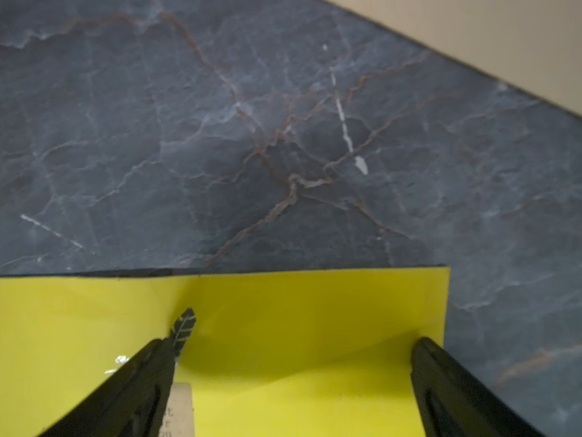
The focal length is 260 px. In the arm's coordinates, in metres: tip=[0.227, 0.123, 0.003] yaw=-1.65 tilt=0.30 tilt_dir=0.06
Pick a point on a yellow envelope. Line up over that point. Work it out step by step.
Yellow envelope: pixel (294, 363)
Where the gripper would land: (292, 348)
Gap right in the picture ≈ 0.000 m
Gap up in the picture ≈ -0.006 m
Picture right, in the arm's axes = (cos(yaw), sin(yaw)) = (cos(-1.65), sin(-1.65)) = (-0.079, -0.997)
Picture up, in the arm's axes = (-sin(yaw), cos(yaw)) = (0.997, -0.079)
Move = gap right × picture right + gap up × picture up = 0.000 × (-0.079, -0.997) + (-0.006) × (0.997, -0.079) = (-0.006, 0.000) m
Target = tip + move = (0.227, 0.123) + (-0.006, 0.000) = (0.221, 0.123) m
Length of the move = √((-0.006)² + 0.000²) = 0.006 m
Lined up already (within 0.02 m)? 0.006 < 0.02, so yes
